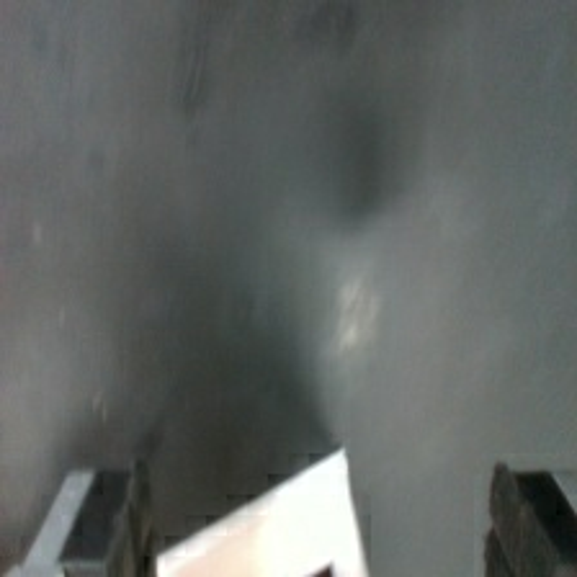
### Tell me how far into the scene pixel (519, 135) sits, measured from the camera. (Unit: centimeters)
11.0 cm

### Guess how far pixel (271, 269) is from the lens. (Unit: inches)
4.2 in

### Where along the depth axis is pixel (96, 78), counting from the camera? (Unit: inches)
3.5 in

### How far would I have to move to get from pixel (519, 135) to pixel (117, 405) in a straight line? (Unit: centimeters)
11.5 cm

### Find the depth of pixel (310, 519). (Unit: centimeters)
11.9 cm

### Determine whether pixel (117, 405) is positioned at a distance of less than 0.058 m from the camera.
Nope

